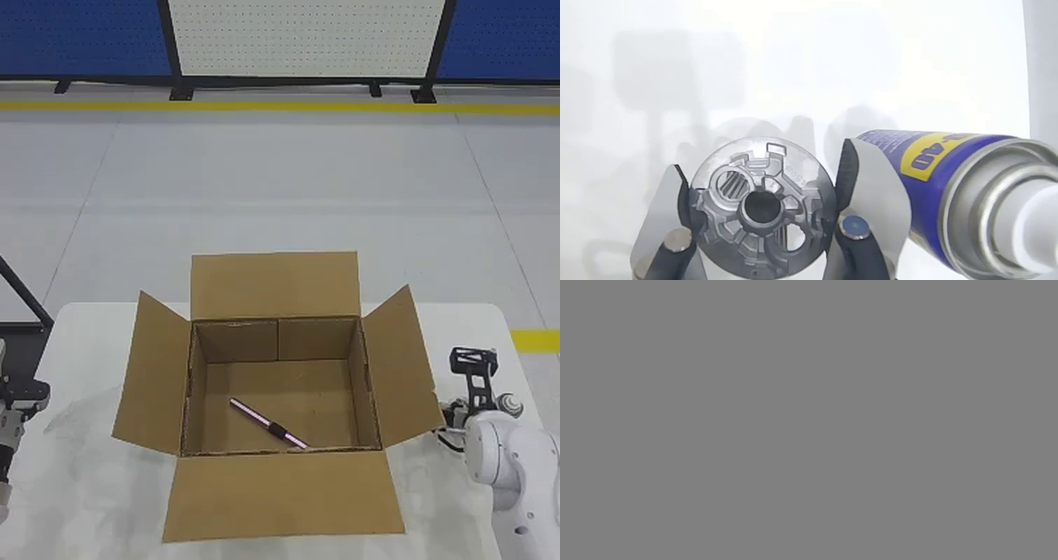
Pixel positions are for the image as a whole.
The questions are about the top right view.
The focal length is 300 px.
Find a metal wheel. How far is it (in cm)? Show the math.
Position in the image: (757, 219)
Endpoints: (762, 137), (762, 279)
Span in the image = 279 - 137 = 142 px
True span ≈ 5.1 cm
Depth = focal length * true span / span in the image = 300 * 5.1 / 142 = 10.8 cm
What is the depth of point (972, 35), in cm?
16.8
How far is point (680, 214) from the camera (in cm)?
9.7
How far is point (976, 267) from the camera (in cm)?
8.8
